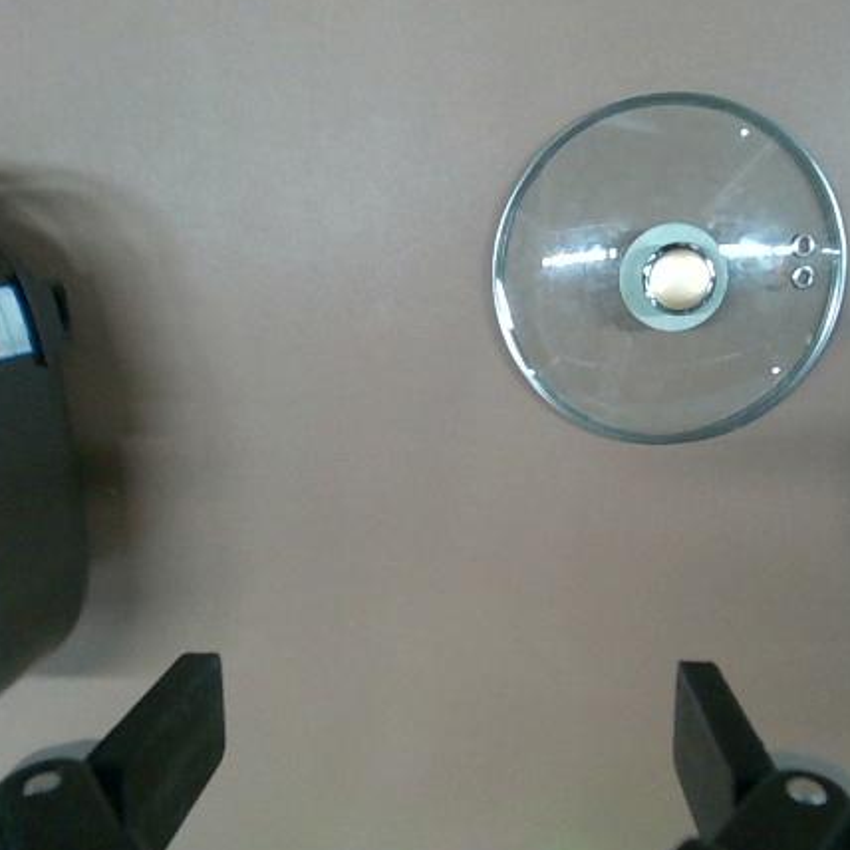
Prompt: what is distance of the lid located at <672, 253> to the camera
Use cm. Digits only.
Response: 48.3

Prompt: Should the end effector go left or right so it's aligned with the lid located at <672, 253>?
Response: right

